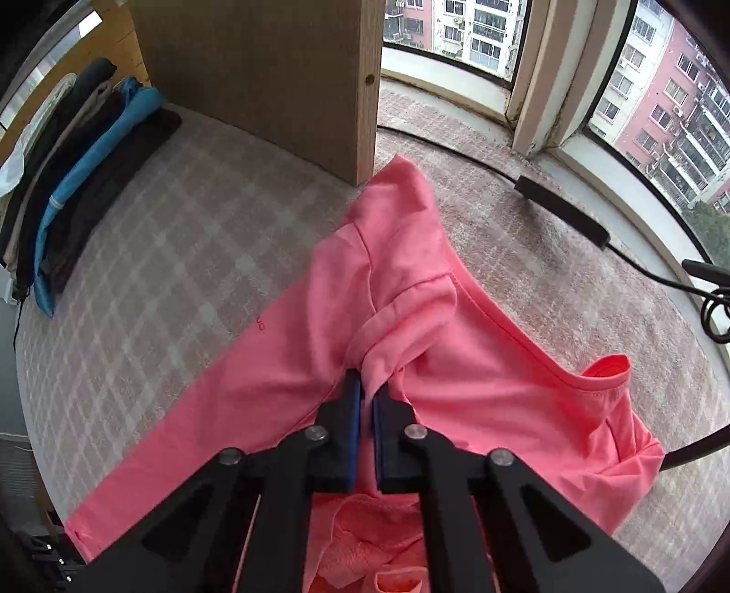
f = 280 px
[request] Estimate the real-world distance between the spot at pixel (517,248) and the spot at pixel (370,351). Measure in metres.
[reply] Estimated: 0.106 metres.
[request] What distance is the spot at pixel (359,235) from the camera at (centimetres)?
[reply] 13.7 centimetres from the camera.
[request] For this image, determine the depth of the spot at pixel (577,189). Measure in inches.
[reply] I'd estimate 6.0 inches.
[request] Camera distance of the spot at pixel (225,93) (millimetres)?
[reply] It's 171 millimetres away.
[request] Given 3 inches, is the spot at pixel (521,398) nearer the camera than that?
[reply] No
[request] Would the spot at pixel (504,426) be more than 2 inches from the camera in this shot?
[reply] Yes
